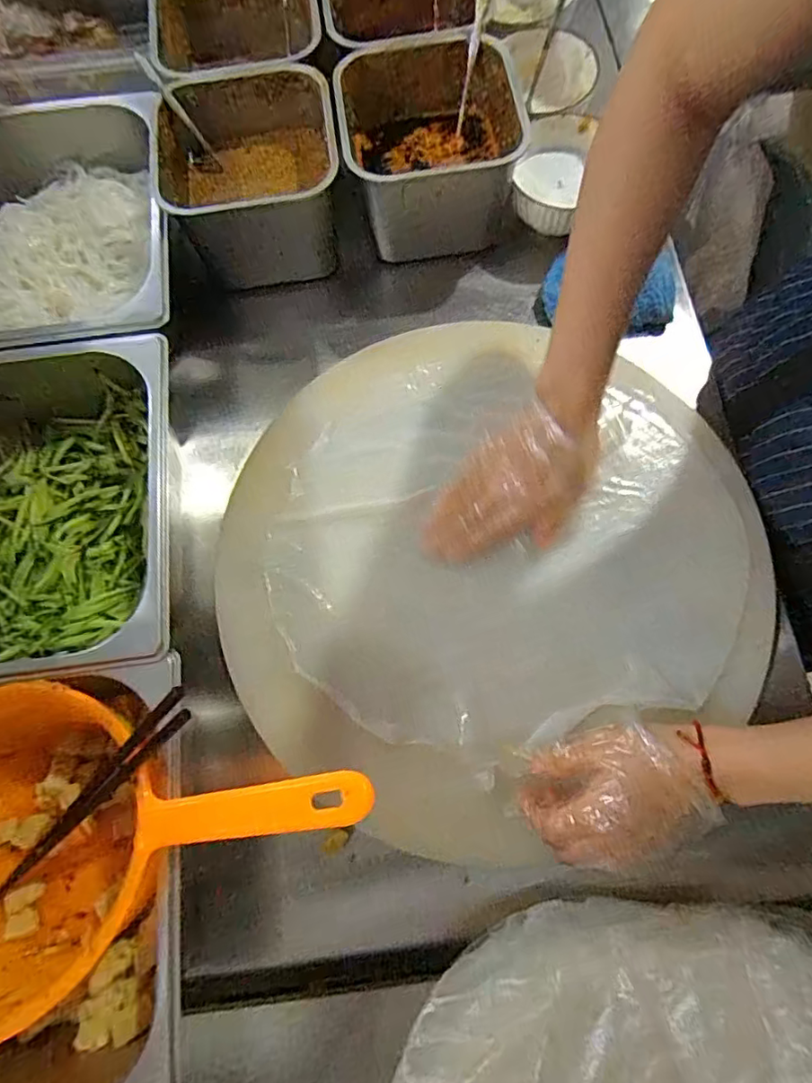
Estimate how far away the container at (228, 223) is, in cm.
51.8
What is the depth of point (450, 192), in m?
0.475
